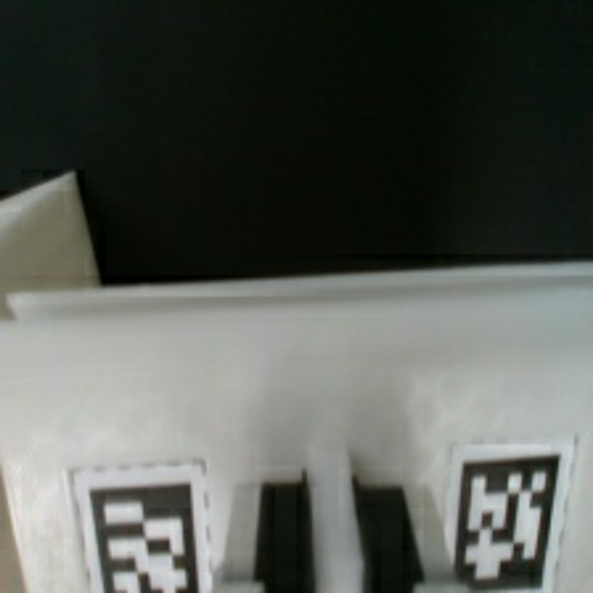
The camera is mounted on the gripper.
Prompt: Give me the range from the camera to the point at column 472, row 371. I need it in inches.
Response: 4.4

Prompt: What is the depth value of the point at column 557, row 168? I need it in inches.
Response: 5.4

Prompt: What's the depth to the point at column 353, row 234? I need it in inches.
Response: 5.4

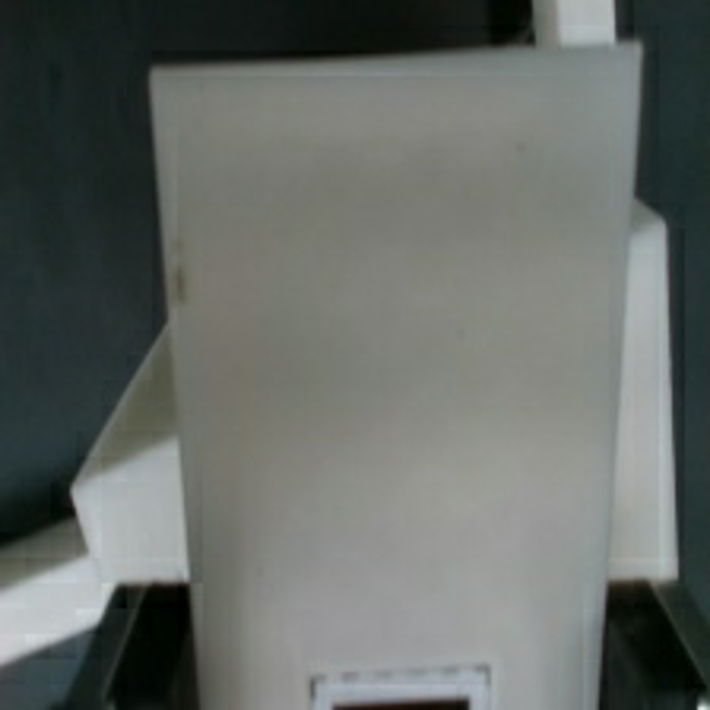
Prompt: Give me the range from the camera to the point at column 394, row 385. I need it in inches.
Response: 2.8

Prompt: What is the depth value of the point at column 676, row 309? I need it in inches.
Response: 9.3

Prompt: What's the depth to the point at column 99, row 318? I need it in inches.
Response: 9.5

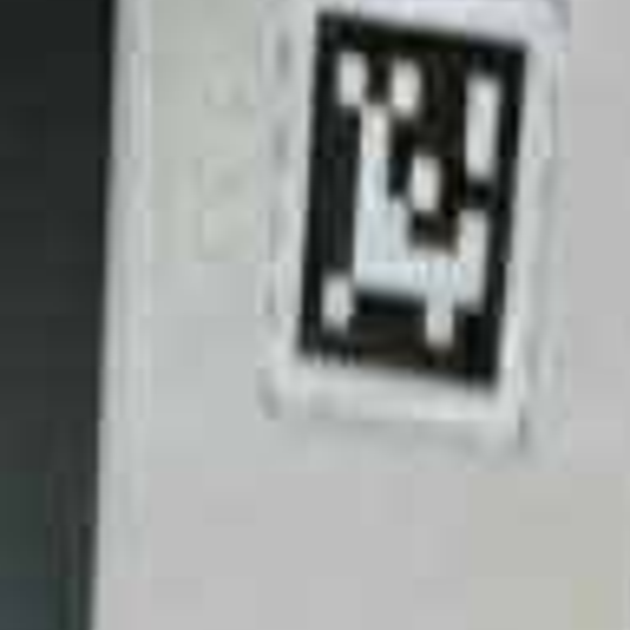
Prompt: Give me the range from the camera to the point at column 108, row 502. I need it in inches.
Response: 4.1

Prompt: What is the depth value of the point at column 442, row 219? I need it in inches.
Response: 3.9

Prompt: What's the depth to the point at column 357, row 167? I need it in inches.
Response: 3.9

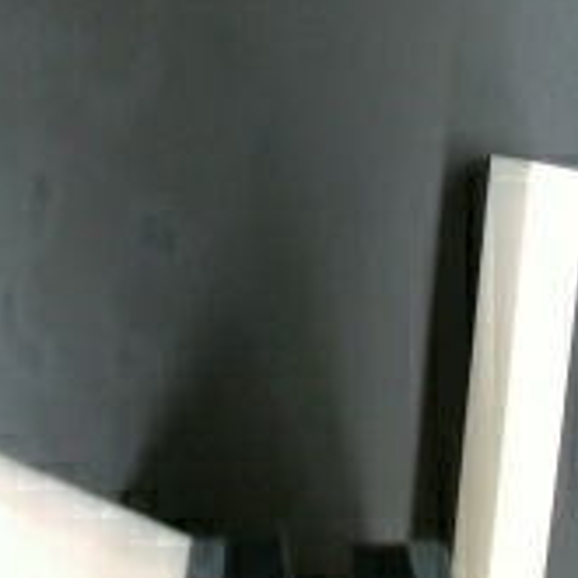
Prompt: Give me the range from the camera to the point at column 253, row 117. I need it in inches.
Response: 8.1

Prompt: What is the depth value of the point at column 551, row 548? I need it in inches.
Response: 9.2

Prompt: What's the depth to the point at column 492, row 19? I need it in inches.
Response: 8.3

